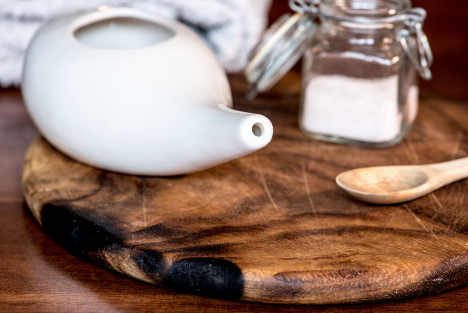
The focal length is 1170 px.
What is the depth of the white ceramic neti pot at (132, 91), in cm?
56.0
